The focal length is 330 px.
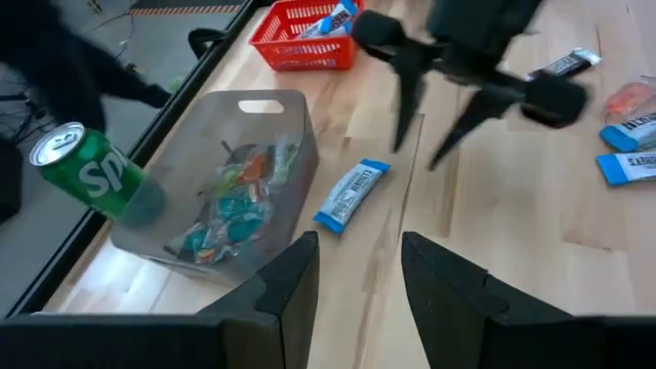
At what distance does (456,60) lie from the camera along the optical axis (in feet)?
0.856

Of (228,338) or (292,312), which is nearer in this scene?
(228,338)

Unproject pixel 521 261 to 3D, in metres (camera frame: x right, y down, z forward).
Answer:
(0.156, 0.061, 0.271)

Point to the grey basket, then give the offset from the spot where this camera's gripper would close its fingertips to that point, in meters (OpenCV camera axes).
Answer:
(227, 175), offset (-0.130, -0.033, 0.274)

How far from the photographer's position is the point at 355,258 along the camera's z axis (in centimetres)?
30.7

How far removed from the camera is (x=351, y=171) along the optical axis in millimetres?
349

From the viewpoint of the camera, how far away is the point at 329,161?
15.04 inches

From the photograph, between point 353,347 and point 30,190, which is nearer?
point 353,347

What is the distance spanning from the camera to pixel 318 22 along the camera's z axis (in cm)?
49.3

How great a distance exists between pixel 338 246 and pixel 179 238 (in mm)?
176

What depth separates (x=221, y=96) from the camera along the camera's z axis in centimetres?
37.4

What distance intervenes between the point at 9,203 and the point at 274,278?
248.3 centimetres

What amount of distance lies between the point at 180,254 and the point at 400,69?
0.282 meters

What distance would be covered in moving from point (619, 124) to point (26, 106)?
3.506 meters

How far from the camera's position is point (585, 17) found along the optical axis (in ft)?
1.354

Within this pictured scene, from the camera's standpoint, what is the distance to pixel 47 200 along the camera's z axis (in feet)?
6.108

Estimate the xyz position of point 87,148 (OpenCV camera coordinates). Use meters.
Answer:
(-0.231, -0.038, 0.312)

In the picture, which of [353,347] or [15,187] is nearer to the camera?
[353,347]
